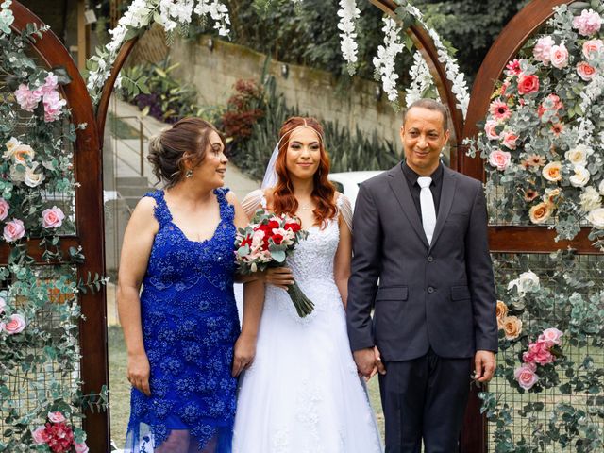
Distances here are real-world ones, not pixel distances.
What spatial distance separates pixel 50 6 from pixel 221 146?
40.2ft

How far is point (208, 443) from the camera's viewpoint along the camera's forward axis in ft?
14.9

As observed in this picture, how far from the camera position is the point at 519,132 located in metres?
5.13

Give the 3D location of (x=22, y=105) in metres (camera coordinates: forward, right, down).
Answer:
(4.91, -1.33, -0.57)

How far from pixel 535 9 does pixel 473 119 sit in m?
0.62

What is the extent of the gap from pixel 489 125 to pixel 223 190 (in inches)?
55.9

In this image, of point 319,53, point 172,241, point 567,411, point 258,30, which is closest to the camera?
point 172,241

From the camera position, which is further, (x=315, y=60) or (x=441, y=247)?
(x=315, y=60)

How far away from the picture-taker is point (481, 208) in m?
4.54

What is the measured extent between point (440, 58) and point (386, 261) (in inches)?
57.4

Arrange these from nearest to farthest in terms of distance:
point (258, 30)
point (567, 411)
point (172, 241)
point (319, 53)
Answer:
point (172, 241)
point (567, 411)
point (319, 53)
point (258, 30)

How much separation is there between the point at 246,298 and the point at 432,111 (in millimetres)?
1176

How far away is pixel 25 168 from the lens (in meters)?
4.91

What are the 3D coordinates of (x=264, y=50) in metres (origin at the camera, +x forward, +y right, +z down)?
(19.73, -0.71, -3.36)

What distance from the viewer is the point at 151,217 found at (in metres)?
4.46

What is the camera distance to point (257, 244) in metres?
4.39

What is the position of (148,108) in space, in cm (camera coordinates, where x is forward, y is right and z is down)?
(1833, -272, -210)

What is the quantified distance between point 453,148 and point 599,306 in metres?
1.08

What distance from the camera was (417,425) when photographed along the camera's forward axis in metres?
4.49

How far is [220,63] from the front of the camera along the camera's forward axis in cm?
2025

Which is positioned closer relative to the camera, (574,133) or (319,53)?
(574,133)

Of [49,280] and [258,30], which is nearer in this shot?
[49,280]

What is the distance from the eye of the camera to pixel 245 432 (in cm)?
465
